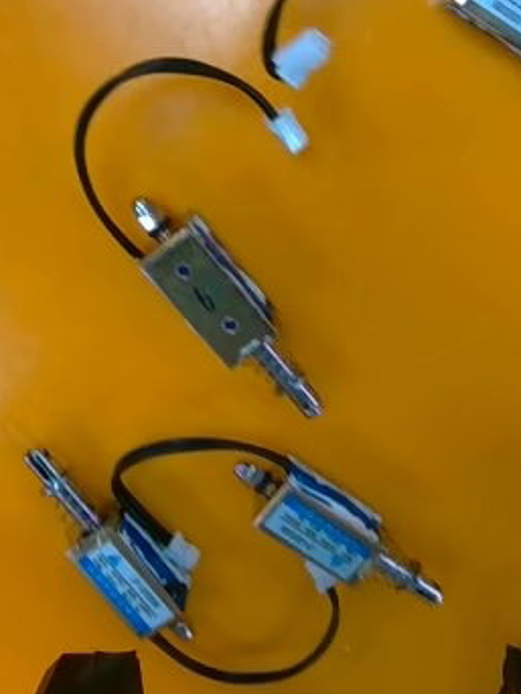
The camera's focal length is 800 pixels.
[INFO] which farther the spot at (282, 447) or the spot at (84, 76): The spot at (282, 447).
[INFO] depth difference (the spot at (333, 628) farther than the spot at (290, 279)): 3.0cm.
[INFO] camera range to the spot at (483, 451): 19.5cm.
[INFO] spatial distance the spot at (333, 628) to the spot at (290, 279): 9.4cm.
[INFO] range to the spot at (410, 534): 20.3cm.
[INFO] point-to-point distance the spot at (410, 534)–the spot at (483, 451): 2.9cm.
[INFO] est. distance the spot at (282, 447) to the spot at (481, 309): 5.8cm.
